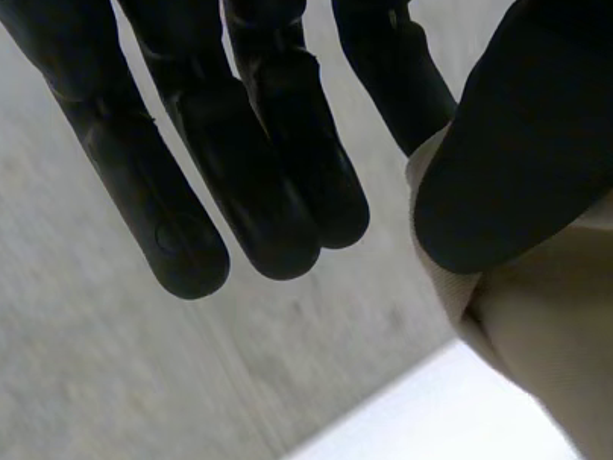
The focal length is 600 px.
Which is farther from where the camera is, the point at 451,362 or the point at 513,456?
the point at 451,362

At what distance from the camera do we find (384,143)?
80.1cm

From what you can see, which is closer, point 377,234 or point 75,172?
point 75,172

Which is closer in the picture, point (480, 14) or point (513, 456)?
point (513, 456)

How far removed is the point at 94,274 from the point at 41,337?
0.273 feet

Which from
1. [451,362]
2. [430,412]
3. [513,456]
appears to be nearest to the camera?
[513,456]

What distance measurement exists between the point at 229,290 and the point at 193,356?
0.279ft

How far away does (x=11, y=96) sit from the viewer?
0.645 m

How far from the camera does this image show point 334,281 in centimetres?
74.9

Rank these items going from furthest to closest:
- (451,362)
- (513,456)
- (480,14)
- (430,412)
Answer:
(480,14), (451,362), (430,412), (513,456)

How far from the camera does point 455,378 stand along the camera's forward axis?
0.665 metres

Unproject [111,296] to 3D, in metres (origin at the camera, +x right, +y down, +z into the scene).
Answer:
(-0.209, 0.073, 0.653)

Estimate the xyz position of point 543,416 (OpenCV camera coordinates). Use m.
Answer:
(0.203, 0.159, 0.485)

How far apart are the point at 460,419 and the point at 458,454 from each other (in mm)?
65

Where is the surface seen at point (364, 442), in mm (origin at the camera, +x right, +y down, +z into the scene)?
(63, 229, 624)

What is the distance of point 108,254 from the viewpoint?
658 mm

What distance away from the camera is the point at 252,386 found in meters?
0.693

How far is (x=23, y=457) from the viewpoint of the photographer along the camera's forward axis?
60.0 centimetres

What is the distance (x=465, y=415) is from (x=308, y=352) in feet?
0.729

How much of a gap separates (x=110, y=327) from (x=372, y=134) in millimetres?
405

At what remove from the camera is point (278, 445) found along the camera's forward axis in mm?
695

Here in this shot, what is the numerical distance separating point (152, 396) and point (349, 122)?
16.37 inches

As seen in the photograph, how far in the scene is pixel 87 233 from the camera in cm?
65.3
